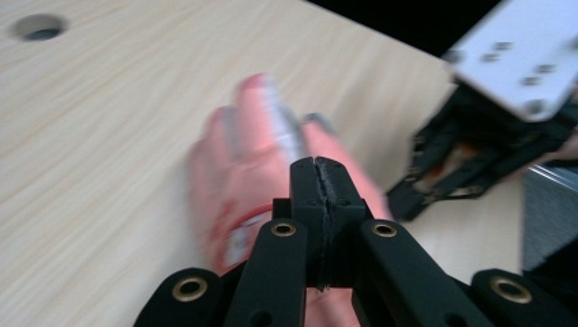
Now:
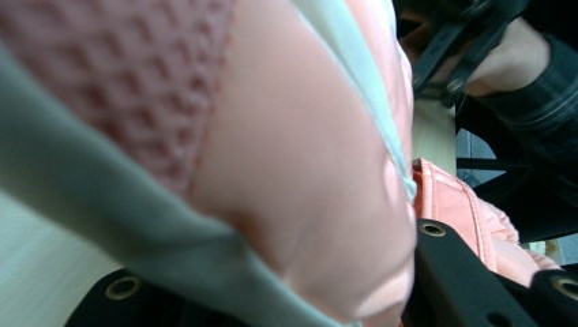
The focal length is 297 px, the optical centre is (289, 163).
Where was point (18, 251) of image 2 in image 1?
hidden
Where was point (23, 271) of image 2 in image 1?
hidden
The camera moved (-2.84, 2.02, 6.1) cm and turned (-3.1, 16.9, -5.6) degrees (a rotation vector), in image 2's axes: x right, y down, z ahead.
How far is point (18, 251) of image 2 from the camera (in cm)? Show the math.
In image 1: hidden, so can't triangulate
Estimated depth ≈ 11.5 cm
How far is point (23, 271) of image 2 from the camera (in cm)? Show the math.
In image 1: hidden, so can't triangulate
Estimated depth ≈ 11.3 cm
